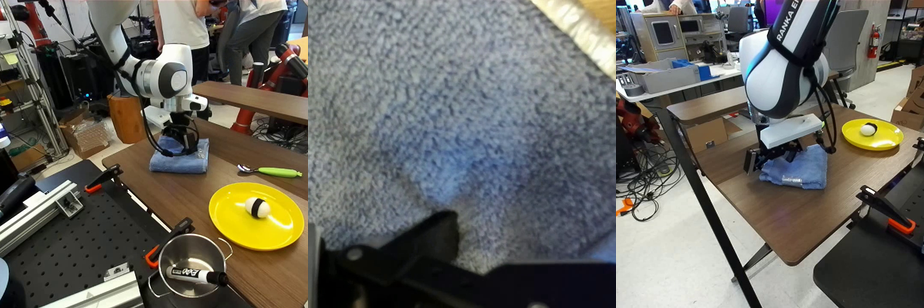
camera-to-point [369, 167] distance: 14.1 cm
the shiny strip at [588, 41] camera depth: 12.3 cm
distance camera to point [608, 212]: 13.1 cm
range to point [464, 110]: 13.2 cm
camera range to point [455, 109]: 13.2 cm
camera-to-point [449, 194] distance: 14.1 cm
real distance the shiny strip at [588, 41] to point [464, 110]: 5.6 cm
